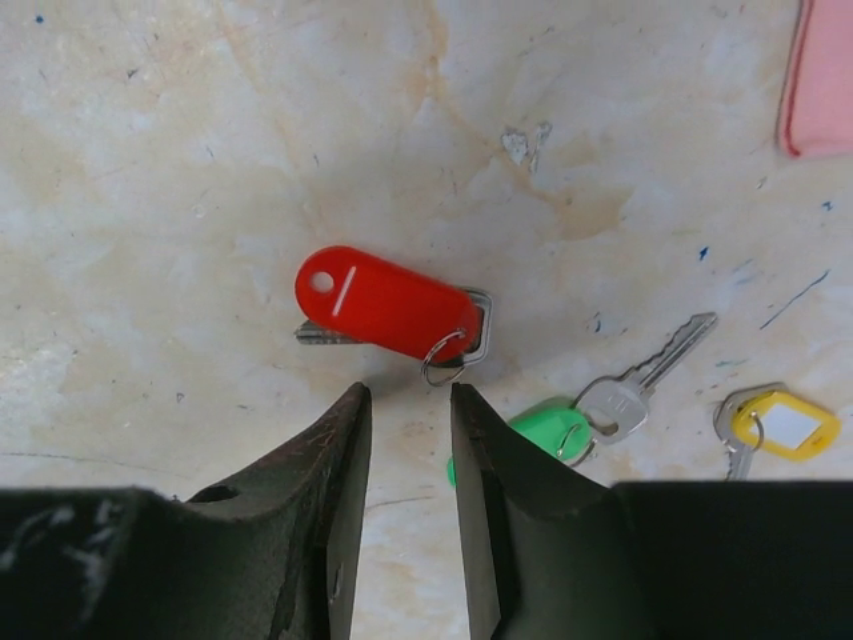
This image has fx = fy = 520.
- Between the green key at (557, 430) and the red key at (356, 294), which has the larger pixel column number, counting from the image's left edge: the green key at (557, 430) or the red key at (356, 294)?
A: the red key B: the green key
- B
- In Hebrew reading order, which of the red key at (356, 294) or the green key at (557, 430) would be read last?
A: the red key B: the green key
- A
- After the wrist spins the camera 180 degrees about its viewing axis, where does the yellow key at (801, 430) appear, right or left?
A: left B: right
- A
- To back off from the yellow key at (801, 430), should the gripper head right or left in the camera's view?
A: right B: left
- B
- If you spun the picture half a turn, which of the green key at (557, 430) or the red key at (356, 294) would sit higher in the frame?
A: the red key B: the green key
- B
